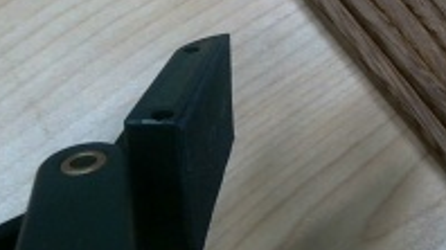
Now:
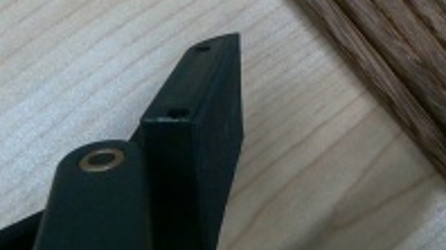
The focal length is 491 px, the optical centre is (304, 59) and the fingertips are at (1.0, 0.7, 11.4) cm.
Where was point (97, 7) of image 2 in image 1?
[151, 33]
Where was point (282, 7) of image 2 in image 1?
[318, 37]
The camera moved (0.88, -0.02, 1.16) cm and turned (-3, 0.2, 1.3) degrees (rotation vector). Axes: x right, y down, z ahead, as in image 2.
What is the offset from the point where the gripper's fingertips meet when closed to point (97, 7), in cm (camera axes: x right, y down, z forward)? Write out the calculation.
Match in image 1: (151, 33)
Lens distortion: small
With the camera's turn undone = (151, 33) rotated by (3, -0.2, -1.3) degrees = (148, 11)
Parallax in x = 148 - 97 = 51 px
Pixels from centre = 148 - 304 = -156 px
Depth = (focal length * move right - pixels from centre * move ahead) / parallax = (491 * 0.88 - (-156) * 1.16) / 51 = (432.08 - (-180.96)) / 51 = 613.04 / 51 = 12.0 cm
Right of the camera = (x - centre x) * depth / focal length = (97 - 304) * 12.0 / 491 = -5.1 cm
Down from the camera = (y - centre y) * depth / focal length = (7 - 59) * 12.0 / 491 = -1.3 cm
Offset = (right, down, depth) - fingertips = (-5.1, -1.3, 12.0) - (1.0, 0.7, 11.4) = (-6.1, -2.0, 0.6) cm
Would closing now pinch that exact spot? no
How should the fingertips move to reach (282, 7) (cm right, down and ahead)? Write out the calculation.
Match in image 1: (318, 37)
Lens distortion: small
With the camera's turn undone = (318, 37) rotated by (3, -0.2, -1.3) degrees = (316, 11)
Parallax in x = 316 - 282 = 34 px
Pixels from centre = 316 - 304 = 12 px
Depth = (focal length * move right - pixels from centre * move ahead) / parallax = (491 * 0.88 - 12 * 1.16) / 34 = (432.08 - 13.92) / 34 = 418.16 / 34 = 12.3 cm
Right of the camera = (x - centre x) * depth / focal length = (282 - 304) * 12.3 / 491 = -0.6 cm
Down from the camera = (y - centre y) * depth / focal length = (7 - 59) * 12.3 / 491 = -1.3 cm
Offset = (right, down, depth) - fingertips = (-0.6, -1.3, 12.3) - (1.0, 0.7, 11.4) = (-1.6, -2.0, 0.9) cm
Would closing now pinch that exact spot? no
